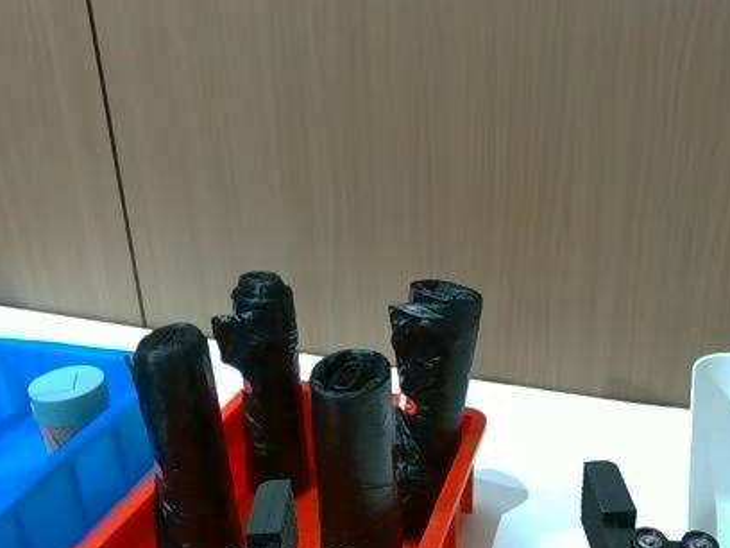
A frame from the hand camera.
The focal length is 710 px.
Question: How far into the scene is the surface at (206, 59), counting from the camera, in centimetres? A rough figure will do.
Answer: 64 centimeters.

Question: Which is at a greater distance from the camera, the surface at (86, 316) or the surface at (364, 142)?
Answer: The surface at (86, 316).

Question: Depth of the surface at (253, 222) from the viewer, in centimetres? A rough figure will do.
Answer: 68 centimeters.

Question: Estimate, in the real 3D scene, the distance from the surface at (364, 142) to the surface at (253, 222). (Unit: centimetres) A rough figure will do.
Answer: 14 centimeters.

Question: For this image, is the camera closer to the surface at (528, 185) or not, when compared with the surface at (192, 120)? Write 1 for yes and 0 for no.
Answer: 1

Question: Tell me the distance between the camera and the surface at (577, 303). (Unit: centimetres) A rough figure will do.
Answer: 59 centimeters.

